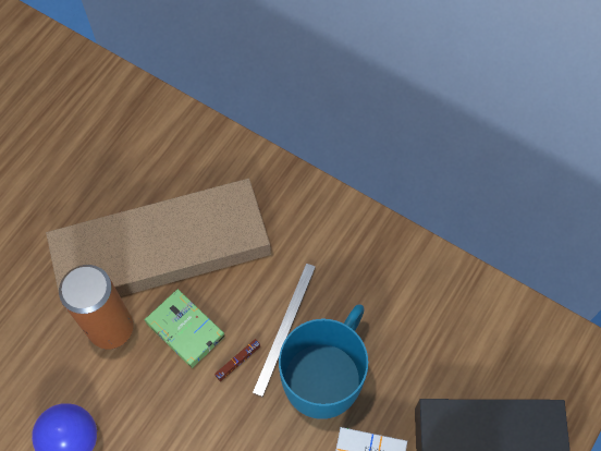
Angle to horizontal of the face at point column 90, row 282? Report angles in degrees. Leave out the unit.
0
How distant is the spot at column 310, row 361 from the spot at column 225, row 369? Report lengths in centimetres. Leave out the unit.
9.6
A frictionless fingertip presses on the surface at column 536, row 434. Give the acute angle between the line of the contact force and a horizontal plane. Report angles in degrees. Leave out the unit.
90
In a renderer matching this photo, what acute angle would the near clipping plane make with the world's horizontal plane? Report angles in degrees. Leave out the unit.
24
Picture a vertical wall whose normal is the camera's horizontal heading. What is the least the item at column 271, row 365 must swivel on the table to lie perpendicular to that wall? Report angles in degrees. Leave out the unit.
21
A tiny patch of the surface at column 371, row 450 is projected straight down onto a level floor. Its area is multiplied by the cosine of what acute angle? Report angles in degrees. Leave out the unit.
0
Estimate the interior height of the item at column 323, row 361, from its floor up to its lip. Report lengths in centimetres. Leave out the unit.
7.7
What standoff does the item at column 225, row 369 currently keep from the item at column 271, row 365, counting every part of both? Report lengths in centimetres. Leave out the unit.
1.3
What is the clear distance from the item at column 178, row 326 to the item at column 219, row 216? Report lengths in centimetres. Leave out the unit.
1.6
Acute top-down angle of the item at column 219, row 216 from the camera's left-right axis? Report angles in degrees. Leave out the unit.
17
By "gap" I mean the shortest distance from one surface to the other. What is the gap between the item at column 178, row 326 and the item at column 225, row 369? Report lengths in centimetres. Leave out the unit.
2.6
